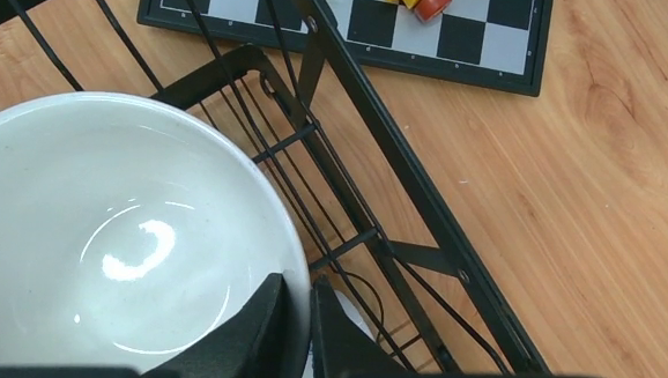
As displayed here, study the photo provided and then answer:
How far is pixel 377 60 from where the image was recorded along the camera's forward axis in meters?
0.391

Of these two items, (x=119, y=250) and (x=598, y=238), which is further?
(x=598, y=238)

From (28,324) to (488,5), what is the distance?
0.382 m

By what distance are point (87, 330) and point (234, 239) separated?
2.40 inches

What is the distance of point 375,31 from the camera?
0.393 meters

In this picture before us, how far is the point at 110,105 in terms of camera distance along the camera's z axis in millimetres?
131

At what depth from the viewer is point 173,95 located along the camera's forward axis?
0.342 m

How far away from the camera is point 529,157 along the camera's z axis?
420 mm

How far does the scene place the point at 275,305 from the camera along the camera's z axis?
114 mm

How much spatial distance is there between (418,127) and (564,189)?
0.133m

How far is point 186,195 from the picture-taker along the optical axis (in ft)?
0.552

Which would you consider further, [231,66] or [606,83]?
[606,83]

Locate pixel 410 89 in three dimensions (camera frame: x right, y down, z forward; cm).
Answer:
(6.2, -8.1, 41.4)

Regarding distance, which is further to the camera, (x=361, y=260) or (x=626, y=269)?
(x=626, y=269)

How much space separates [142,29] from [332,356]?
14.89 inches

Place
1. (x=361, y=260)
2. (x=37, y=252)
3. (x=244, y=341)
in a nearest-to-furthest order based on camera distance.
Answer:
(x=244, y=341)
(x=37, y=252)
(x=361, y=260)

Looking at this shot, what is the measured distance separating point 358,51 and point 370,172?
0.309 ft

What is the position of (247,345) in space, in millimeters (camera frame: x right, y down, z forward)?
(-16, 28, 88)

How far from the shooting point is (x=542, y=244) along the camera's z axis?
41.5cm

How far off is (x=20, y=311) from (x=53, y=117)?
6.8 centimetres

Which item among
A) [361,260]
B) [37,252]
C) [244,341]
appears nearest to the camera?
[244,341]

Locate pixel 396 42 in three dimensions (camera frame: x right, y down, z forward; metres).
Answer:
(0.048, -0.113, 0.394)

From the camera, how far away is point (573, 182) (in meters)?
0.422
